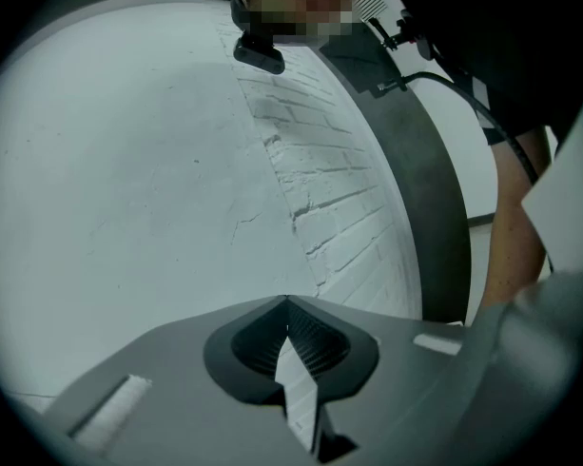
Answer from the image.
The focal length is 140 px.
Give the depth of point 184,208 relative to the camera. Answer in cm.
13.3 centimetres
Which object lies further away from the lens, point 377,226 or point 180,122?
point 377,226
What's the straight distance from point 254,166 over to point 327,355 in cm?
21.3 centimetres
